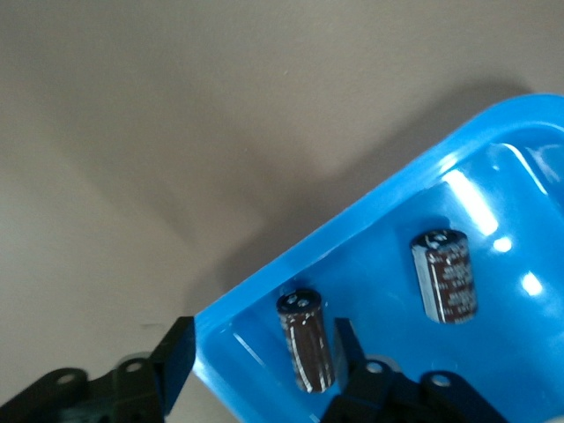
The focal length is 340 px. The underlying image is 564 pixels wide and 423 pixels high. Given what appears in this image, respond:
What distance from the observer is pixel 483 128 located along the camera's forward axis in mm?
154

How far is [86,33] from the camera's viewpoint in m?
0.203

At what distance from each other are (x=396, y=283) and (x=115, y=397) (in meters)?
0.172

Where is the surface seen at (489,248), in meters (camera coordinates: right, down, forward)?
(0.122, 0.020, 0.202)

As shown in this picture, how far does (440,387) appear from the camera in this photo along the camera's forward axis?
0.101 m

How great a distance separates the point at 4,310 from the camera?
0.285 metres

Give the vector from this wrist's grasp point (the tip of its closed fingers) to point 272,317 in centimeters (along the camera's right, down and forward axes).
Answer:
(0.2, 1.0, 7.7)

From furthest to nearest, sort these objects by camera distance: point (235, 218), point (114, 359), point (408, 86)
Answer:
point (114, 359) > point (235, 218) > point (408, 86)

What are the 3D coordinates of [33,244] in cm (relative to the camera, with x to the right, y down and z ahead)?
(-19.2, 2.2, 25.9)

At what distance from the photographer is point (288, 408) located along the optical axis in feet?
0.831

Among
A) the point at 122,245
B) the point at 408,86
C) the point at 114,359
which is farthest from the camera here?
the point at 114,359

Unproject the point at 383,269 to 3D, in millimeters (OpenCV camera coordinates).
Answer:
(63, 34, 216)

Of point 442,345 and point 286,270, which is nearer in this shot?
point 286,270

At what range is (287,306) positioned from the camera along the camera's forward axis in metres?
0.214

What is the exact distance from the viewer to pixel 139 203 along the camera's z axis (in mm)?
233

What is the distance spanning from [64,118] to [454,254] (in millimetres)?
252

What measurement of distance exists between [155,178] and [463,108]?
0.624ft

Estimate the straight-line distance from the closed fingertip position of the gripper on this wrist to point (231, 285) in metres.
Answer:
0.084

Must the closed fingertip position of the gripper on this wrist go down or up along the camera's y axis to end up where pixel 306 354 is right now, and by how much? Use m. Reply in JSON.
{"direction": "down", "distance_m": 0.024}

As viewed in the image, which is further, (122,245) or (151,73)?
(122,245)

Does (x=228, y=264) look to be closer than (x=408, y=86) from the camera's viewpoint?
No

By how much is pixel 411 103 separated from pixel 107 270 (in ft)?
0.778

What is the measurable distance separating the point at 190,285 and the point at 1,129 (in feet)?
0.551

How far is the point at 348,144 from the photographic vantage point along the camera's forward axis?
7.84 inches

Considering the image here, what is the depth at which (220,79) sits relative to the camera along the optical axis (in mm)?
199

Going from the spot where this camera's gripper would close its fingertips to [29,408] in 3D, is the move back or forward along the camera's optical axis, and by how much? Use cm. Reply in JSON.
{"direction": "back", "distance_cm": 7.3}
